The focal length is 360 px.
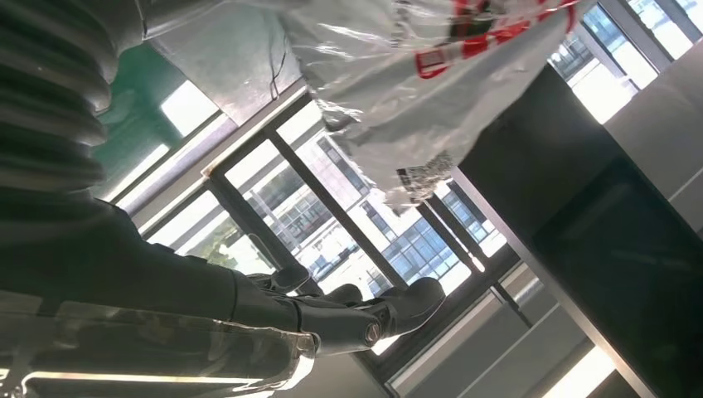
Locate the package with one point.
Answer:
(399,92)

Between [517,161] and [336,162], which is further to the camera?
[336,162]

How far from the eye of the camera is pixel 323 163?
3.144m

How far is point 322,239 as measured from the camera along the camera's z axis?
3135 millimetres

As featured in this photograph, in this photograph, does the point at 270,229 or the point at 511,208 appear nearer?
the point at 511,208

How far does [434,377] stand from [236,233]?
2.030m

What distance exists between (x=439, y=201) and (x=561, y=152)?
2771 millimetres

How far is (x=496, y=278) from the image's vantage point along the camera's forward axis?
293.0cm

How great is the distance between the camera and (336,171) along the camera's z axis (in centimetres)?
314.0

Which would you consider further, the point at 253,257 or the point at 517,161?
the point at 253,257

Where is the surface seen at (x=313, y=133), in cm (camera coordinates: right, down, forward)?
(-32.3, -61.6, 315.1)

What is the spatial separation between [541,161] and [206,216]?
10.277ft

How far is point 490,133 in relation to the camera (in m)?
0.369

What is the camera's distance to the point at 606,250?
369 millimetres

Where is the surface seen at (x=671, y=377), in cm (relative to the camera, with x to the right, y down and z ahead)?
(33.3, 18.1, 36.8)

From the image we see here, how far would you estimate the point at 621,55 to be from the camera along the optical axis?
296.7 cm

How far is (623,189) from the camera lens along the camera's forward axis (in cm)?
37.2

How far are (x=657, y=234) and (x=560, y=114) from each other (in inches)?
6.38
